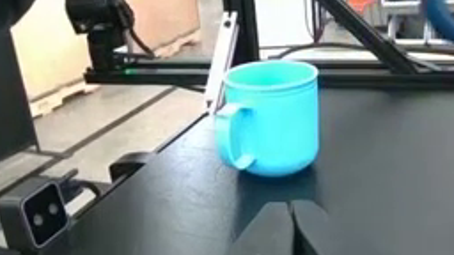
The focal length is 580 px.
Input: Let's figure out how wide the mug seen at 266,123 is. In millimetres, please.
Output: Around 96 millimetres across.
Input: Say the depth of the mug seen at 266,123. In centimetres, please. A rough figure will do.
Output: Estimated at 50 centimetres.
